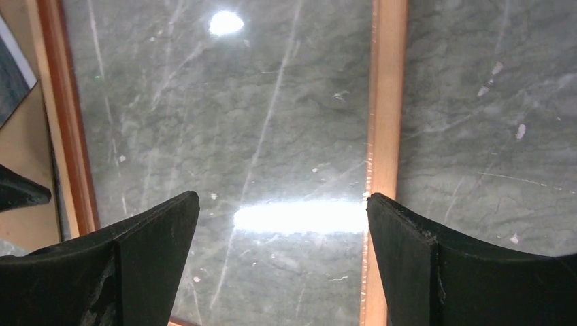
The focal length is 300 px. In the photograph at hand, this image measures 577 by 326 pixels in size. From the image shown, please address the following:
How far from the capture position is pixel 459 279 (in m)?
0.066

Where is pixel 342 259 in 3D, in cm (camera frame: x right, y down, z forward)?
(3.8, 7.6, 22.7)

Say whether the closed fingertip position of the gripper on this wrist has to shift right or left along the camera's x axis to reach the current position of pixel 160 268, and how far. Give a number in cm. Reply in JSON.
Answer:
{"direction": "left", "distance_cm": 4.3}

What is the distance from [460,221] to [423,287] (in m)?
0.127

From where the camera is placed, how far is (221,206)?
0.261m

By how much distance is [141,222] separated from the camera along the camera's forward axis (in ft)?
0.327

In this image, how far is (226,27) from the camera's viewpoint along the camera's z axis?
224mm

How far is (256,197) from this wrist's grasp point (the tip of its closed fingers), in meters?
0.100

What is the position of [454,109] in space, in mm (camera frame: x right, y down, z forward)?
(98, -32, 179)

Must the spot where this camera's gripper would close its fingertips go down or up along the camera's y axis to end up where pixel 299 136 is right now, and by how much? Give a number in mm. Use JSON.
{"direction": "up", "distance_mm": 37}

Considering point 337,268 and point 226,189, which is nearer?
point 337,268

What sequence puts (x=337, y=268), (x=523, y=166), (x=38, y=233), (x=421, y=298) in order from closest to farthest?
(x=421, y=298) → (x=523, y=166) → (x=337, y=268) → (x=38, y=233)

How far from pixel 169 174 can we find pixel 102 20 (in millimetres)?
154

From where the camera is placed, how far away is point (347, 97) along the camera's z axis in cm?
20.2

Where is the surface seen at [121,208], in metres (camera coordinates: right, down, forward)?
(-0.183, 0.049, 0.311)

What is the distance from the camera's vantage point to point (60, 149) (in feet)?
0.999

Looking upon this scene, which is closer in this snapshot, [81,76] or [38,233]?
[81,76]

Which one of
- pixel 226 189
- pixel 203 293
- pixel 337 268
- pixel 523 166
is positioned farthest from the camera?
pixel 203 293

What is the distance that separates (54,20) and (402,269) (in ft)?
1.214

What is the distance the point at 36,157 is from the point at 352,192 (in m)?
0.376

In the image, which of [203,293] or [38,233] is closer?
[203,293]

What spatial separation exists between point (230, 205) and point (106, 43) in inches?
7.53

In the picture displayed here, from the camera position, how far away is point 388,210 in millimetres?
116

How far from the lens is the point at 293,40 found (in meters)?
0.207

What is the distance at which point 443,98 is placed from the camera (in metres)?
0.180

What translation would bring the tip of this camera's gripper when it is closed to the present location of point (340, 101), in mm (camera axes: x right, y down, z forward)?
(38, -60, 55)

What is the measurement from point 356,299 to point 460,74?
0.176 meters
